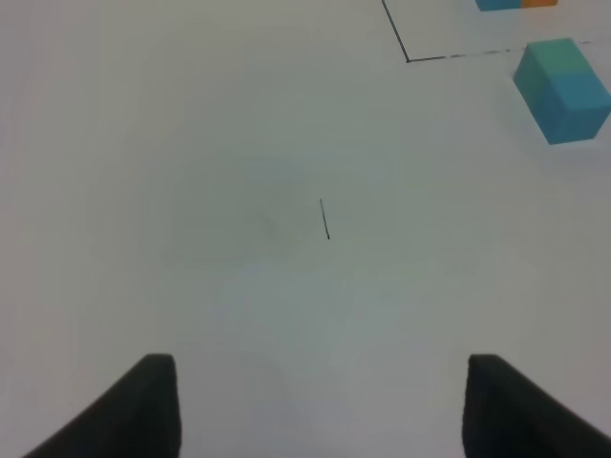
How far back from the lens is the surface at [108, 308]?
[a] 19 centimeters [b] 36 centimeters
[b]

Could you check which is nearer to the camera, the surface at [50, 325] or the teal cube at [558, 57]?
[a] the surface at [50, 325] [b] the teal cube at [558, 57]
[a]

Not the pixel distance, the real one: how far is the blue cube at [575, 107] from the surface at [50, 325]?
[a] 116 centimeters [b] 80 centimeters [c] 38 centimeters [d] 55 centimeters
[c]

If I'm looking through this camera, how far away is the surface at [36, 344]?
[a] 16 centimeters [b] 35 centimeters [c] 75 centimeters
[b]

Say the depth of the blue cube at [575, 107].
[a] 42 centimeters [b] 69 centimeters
[a]

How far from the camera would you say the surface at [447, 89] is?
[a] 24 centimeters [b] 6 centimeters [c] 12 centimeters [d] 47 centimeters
[d]

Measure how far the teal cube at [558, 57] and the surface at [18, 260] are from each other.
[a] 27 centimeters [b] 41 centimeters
[b]

